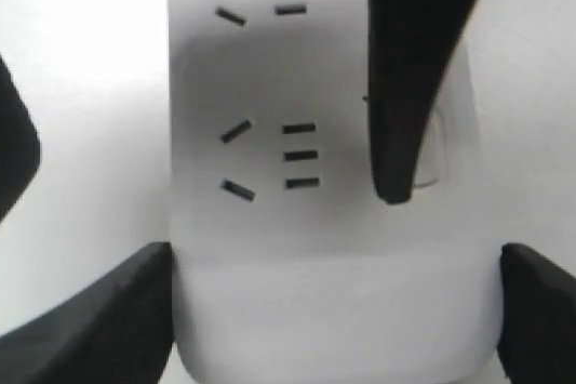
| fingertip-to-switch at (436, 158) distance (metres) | 0.039 |
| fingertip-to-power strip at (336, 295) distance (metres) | 0.013 |
